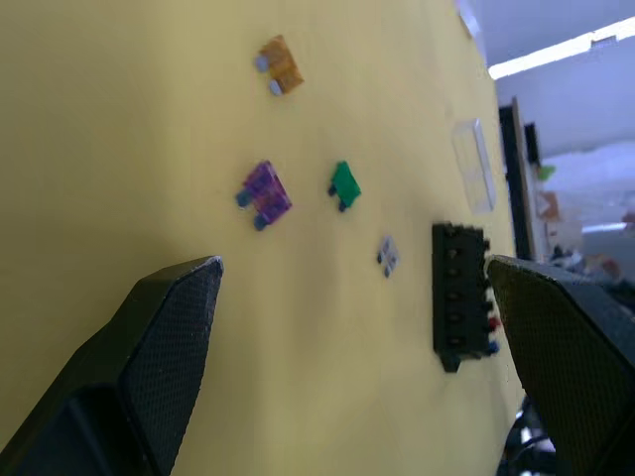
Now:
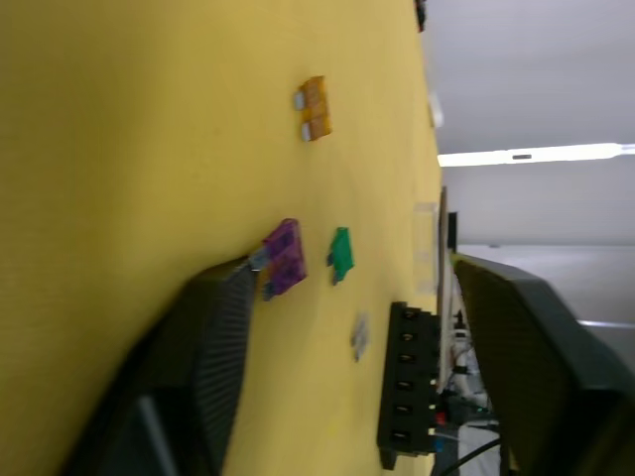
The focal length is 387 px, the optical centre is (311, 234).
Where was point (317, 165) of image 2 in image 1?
[298, 111]
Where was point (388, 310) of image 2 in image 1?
[430, 230]
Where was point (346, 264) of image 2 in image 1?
[351, 192]
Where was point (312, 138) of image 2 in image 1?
[283, 91]
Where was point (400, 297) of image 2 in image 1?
[444, 216]
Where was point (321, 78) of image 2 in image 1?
[280, 38]
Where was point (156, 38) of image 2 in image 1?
[110, 54]
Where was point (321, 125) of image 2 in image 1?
[291, 78]
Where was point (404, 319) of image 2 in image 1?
[447, 237]
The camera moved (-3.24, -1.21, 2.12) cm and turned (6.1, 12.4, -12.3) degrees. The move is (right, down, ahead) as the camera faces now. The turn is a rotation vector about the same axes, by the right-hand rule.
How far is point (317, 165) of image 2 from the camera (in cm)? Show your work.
Match in image 1: (298, 111)
Lens distortion: small
Without the rotation = (298, 111) rotated by (-6.1, -12.4, 12.3) degrees = (237, 144)
Parallax in x = 237 - 317 = -80 px
Pixels from centre = 237 - 311 = -74 px
Depth = (focal length * move right - pixels from centre * move ahead) / parallax = (387 * (-3.24) - (-74) * 2.12) / (-80) = (-1253.88 - (-156.88)) / (-80) = -1097 / (-80) = 13.7 cm
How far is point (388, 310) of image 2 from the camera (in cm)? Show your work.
Match in image 1: (430, 230)
Lens distortion: small
Without the rotation = (430, 230) rotated by (-6.1, -12.4, 12.3) degrees = (338, 286)
Parallax in x = 338 - 388 = -50 px
Pixels from centre = 338 - 311 = 27 px
Depth = (focal length * move right - pixels from centre * move ahead) / parallax = (387 * (-3.24) - 27 * 2.12) / (-50) = (-1253.88 - 57.24) / (-50) = -1311.12 / (-50) = 26.2 cm
